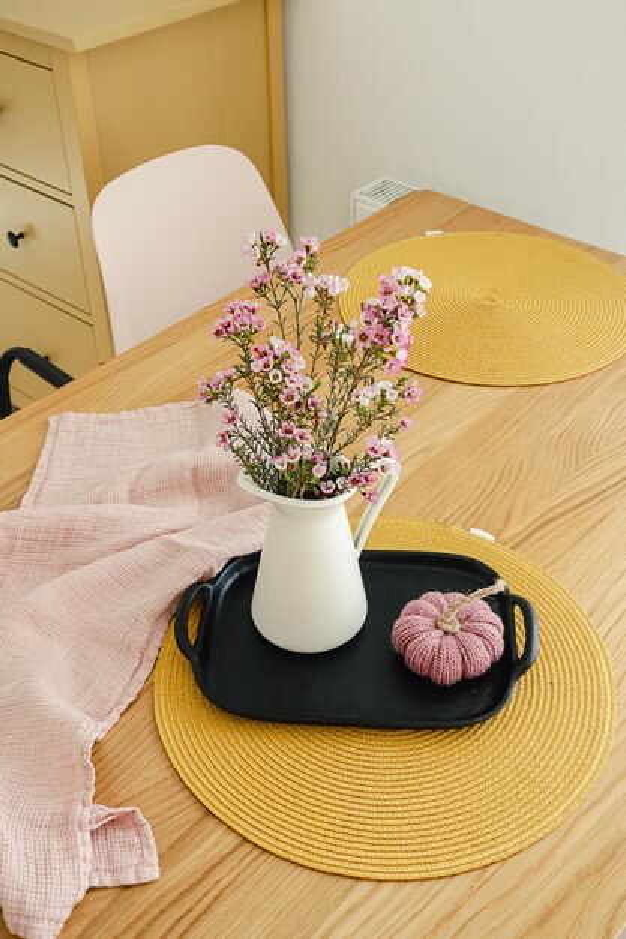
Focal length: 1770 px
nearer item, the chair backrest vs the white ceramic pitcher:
the white ceramic pitcher
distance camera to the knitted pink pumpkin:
1.5 metres
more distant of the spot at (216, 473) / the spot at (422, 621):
the spot at (216, 473)
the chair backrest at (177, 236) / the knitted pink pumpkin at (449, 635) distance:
1.0 metres
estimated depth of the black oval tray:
1.5 metres
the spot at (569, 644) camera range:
1.6 metres
